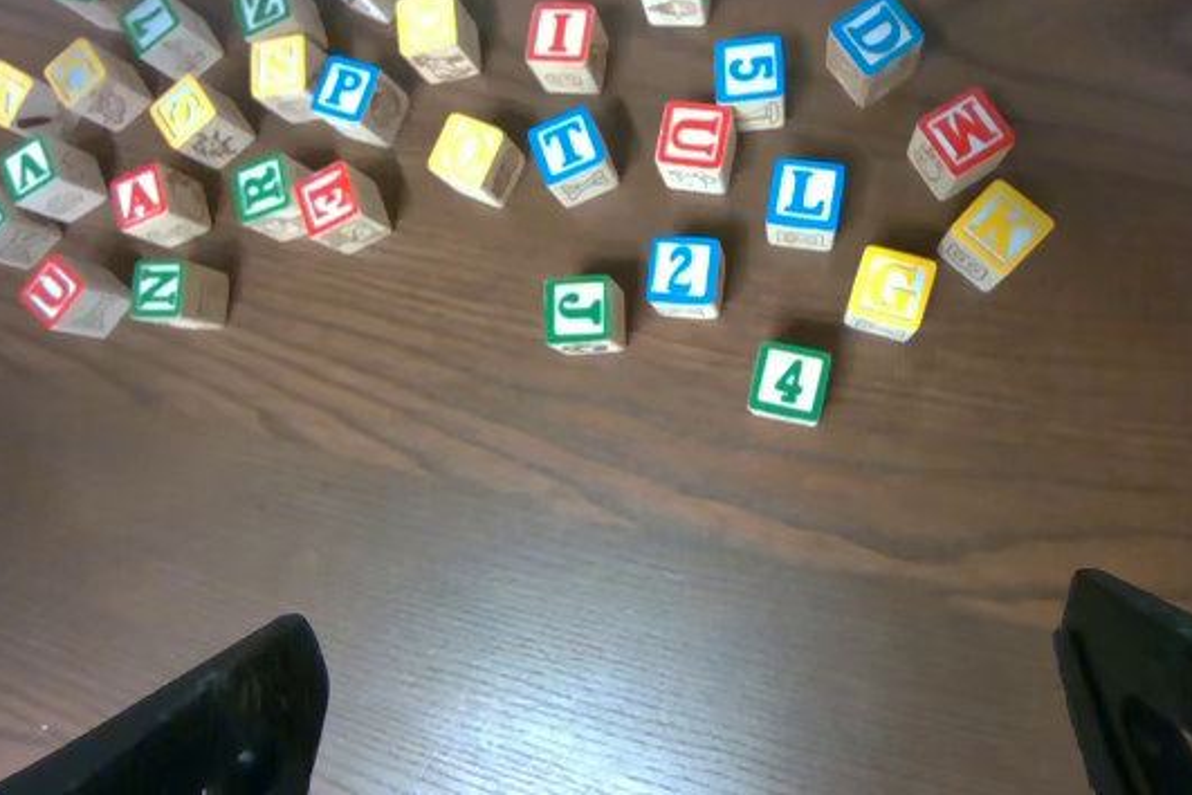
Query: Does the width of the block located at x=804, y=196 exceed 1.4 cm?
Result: Yes
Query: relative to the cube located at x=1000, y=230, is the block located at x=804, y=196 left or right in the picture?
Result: Left
